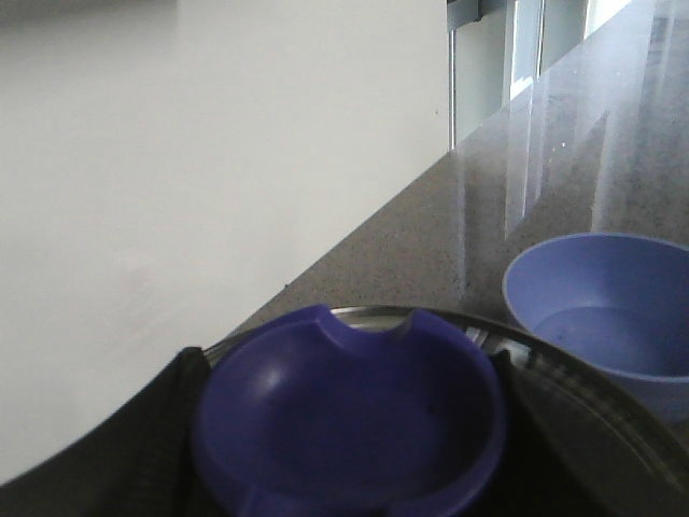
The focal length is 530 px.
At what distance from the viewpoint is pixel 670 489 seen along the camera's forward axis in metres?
0.07

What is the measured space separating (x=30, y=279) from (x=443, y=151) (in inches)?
21.24

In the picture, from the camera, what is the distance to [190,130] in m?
0.37

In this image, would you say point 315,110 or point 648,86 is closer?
point 315,110

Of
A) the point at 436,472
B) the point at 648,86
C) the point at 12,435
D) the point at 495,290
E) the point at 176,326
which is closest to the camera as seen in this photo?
the point at 436,472

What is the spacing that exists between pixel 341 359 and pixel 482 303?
1.212 ft

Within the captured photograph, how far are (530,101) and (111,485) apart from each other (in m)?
0.92

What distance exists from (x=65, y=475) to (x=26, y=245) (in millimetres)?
270

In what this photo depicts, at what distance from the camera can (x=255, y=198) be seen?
440 millimetres

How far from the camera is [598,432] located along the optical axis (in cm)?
8.0

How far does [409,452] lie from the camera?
9.2 centimetres

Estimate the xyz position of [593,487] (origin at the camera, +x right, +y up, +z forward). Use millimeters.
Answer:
(31, -31, 66)

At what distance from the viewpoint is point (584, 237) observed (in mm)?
397

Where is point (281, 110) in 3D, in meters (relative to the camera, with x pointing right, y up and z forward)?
(-0.053, 0.105, 0.441)

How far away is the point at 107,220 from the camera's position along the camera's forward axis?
33.2 cm

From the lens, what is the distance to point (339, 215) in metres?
0.55

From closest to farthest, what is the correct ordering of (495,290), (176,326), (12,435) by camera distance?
(12,435) < (176,326) < (495,290)

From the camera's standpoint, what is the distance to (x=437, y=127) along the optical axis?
0.69m

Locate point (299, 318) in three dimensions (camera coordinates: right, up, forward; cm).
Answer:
(-0.9, -1.6, 10.8)

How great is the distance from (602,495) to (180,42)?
0.35 metres

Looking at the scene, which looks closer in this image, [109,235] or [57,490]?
[57,490]

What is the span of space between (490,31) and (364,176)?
984mm

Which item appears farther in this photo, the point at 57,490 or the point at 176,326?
the point at 176,326
